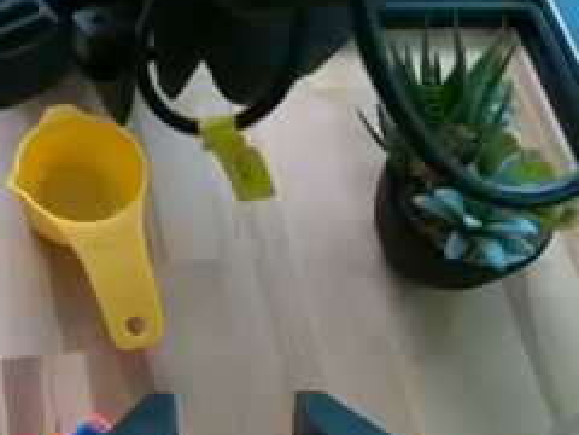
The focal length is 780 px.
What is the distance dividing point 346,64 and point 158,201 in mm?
186

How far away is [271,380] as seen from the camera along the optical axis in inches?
17.17

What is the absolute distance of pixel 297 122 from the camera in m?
0.54

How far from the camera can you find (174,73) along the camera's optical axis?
1.139 ft

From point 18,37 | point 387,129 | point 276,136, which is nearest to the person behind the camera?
point 18,37

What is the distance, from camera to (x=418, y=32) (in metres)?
0.61

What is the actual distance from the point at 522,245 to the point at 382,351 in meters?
0.10

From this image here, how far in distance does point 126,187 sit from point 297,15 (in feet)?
0.73

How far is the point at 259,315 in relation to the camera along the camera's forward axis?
1.490 feet

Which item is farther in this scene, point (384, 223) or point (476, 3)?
point (476, 3)

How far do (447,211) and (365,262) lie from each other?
0.09m

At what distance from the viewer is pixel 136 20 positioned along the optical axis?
11.27 inches

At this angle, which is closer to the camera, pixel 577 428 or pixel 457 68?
pixel 457 68

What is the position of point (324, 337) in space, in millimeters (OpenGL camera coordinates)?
(19, -70, -461)

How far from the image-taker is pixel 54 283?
0.42 m

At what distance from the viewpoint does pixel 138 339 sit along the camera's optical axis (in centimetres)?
39.6

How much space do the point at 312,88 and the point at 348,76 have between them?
31 millimetres

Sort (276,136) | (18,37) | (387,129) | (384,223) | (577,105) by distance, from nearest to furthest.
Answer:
(18,37)
(387,129)
(384,223)
(276,136)
(577,105)

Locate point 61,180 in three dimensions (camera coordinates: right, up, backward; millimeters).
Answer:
(-134, 22, -450)

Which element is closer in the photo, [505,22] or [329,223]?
[329,223]

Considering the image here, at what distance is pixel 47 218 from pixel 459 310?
257 millimetres

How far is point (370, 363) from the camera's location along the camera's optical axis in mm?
461

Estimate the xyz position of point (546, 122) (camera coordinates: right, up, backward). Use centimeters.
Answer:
(17.9, 6.6, -60.1)
